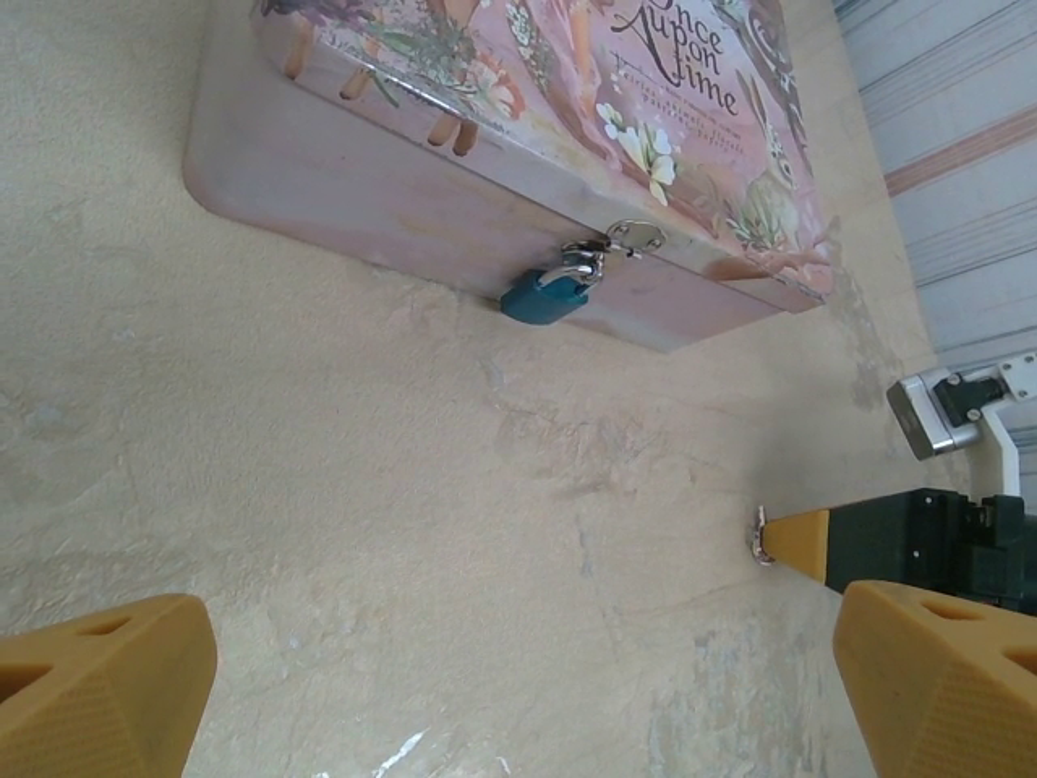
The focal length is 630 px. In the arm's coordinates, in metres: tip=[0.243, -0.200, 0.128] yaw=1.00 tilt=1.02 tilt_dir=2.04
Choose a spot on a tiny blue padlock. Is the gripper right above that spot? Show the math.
Tiny blue padlock: at (545, 295)
Spot straight below the gripper: (257, 617)
Offset right in the image: about 0.073 m
Offset up in the image: about 0.111 m
Image right, in the arm's axes = (cos(yaw), sin(yaw)) = (cos(1.00), sin(1.00)) = (0.540, 0.841)
Image up, in the arm's axes = (-sin(yaw), cos(yaw)) = (-0.841, 0.540)
Move = offset right * image right + offset up * image up = 0.073 * (0.540, 0.841) + 0.111 * (-0.841, 0.540) = (-0.054, 0.121) m
Target = tip + move = (0.243, -0.200) + (-0.054, 0.121) = (0.189, -0.079) m
Distance to move = sqrt((-0.054)^2 + 0.121^2) = 0.133 m
Lined up (within 0.02 m)? 0.133 >= 0.02, so no
